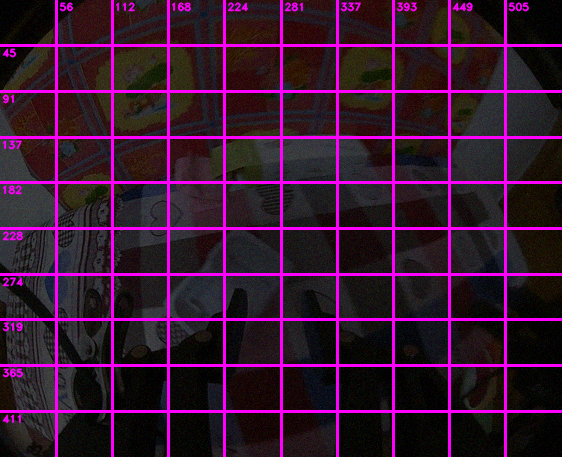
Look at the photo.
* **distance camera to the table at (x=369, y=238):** 25.6 centimeters
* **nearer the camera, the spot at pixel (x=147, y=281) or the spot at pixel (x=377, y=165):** The spot at pixel (x=147, y=281)
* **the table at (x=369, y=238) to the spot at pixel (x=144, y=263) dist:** 27.9 centimeters
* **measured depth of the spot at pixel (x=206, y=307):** 20.5 centimeters
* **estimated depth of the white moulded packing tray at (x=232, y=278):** 22.1 centimeters
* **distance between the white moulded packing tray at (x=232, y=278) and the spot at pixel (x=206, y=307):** 4.1 centimeters
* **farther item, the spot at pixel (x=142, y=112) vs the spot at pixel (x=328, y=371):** The spot at pixel (x=142, y=112)
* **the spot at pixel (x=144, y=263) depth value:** 22.2 centimeters
